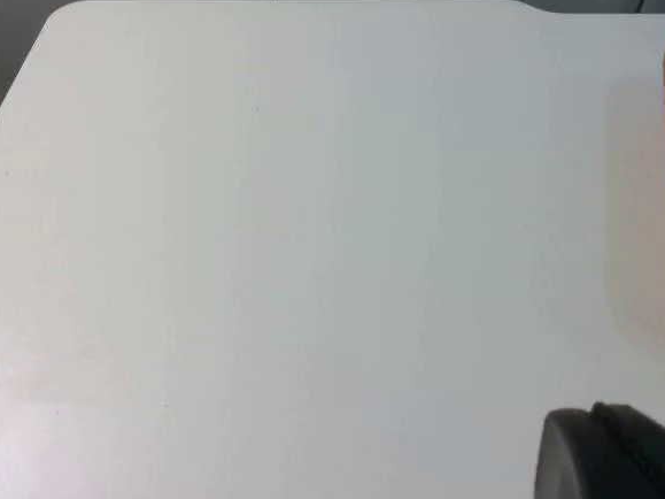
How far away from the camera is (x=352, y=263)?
50.5 centimetres

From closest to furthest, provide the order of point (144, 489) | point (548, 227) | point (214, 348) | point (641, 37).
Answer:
point (144, 489), point (214, 348), point (548, 227), point (641, 37)

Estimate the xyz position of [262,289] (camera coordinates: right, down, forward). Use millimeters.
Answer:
(-49, 28, 491)

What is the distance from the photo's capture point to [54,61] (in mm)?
681

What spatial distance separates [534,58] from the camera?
2.191ft

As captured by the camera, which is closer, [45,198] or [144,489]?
[144,489]

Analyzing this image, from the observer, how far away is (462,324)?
0.469 meters

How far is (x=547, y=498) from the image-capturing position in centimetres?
11.7

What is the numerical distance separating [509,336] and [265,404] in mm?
164

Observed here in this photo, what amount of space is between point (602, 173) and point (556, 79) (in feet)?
0.405

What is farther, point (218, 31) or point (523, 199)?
point (218, 31)

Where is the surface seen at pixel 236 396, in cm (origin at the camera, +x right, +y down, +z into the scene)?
(-6.0, 9.0, 43.4)

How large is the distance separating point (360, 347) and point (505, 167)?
0.210m

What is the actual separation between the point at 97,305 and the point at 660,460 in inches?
17.11

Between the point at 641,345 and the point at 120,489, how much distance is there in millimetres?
331

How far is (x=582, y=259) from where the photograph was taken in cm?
50.6

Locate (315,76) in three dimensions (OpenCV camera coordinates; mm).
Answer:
(-16, -160, 656)

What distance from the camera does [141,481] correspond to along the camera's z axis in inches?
15.73

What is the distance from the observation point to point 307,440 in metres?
0.414

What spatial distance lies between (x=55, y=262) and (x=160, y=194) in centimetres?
9.4

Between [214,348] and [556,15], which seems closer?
[214,348]

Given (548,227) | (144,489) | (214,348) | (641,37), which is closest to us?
(144,489)

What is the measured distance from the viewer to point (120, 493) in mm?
395
